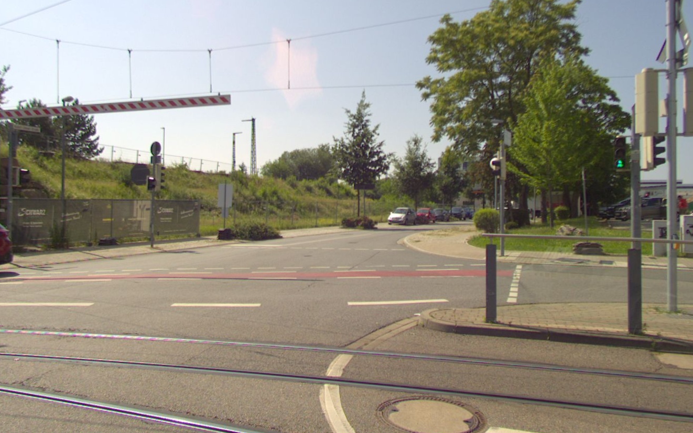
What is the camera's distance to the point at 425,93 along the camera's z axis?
116ft

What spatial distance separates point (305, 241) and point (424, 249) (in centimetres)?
871

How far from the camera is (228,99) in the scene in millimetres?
13205

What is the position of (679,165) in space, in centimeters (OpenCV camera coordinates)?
(441, -67, 733)

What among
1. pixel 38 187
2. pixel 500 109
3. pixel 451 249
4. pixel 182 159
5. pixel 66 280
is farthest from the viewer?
pixel 182 159

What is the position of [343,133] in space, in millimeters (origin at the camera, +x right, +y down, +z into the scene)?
(-250, -6283, 40845)

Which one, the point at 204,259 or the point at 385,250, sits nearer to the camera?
the point at 204,259

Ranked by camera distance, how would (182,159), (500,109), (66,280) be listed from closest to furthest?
1. (66,280)
2. (500,109)
3. (182,159)

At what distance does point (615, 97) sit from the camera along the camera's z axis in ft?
146

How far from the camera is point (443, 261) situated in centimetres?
1505

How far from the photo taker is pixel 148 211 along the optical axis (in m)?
24.4

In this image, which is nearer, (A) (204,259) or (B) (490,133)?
(A) (204,259)

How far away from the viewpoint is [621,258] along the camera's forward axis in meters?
14.9

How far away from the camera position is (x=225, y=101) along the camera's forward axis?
13211 mm

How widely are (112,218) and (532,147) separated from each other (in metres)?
19.3

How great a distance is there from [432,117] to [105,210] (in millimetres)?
21344

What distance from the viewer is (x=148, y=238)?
82.1 ft

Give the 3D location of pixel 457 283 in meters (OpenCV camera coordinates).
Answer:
(2.15, 1.26, 10.48)

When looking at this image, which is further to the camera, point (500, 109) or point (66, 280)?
point (500, 109)

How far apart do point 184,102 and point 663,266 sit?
12403 millimetres

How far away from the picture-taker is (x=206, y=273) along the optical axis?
41.3 ft

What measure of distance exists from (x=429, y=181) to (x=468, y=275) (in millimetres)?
42674

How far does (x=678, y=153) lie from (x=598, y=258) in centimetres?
804
